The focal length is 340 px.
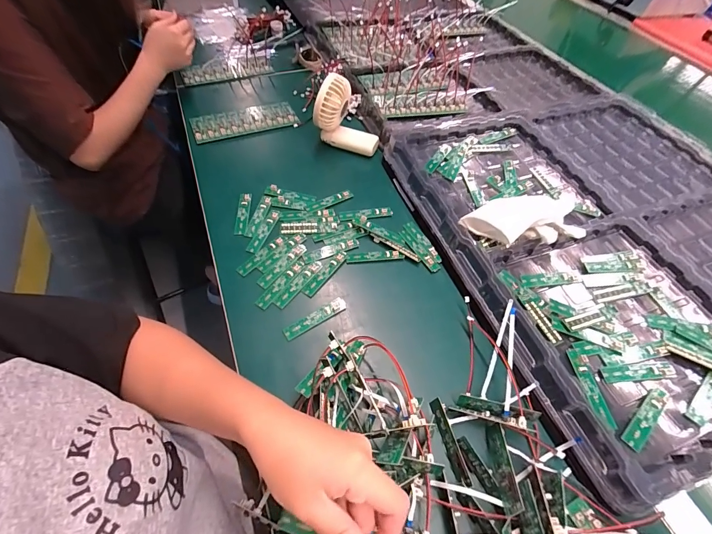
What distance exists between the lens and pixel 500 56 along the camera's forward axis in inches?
34.75

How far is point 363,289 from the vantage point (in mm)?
463

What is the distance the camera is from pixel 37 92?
1.762 feet

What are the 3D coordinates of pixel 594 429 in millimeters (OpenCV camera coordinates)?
(232, 158, 332)

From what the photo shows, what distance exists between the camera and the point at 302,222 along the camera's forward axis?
0.517 metres

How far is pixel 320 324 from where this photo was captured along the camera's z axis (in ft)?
1.412

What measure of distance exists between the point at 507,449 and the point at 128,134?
2.986ft

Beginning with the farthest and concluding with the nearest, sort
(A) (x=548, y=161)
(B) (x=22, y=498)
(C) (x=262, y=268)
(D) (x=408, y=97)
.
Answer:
(D) (x=408, y=97)
(A) (x=548, y=161)
(C) (x=262, y=268)
(B) (x=22, y=498)

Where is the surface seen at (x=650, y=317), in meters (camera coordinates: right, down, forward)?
(0.370, 0.064, 0.429)

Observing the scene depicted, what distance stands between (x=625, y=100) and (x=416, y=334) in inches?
28.00

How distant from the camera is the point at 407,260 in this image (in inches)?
19.31

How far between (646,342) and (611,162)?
0.368m

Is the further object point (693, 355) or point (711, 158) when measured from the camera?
point (711, 158)

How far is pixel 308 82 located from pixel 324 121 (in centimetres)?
21.9

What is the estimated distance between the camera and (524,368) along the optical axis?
1.257 ft

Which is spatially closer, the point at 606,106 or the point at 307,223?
the point at 307,223

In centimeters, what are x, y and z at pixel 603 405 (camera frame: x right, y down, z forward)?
(25.9, 14.5, 35.7)

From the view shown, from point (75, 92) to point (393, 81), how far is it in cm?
58.5

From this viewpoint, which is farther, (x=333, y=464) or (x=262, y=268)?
(x=262, y=268)

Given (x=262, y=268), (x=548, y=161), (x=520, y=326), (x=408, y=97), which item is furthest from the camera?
(x=408, y=97)

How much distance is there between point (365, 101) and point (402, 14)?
0.368 m

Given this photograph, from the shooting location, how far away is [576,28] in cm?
127.5

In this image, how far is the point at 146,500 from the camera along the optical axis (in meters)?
0.218
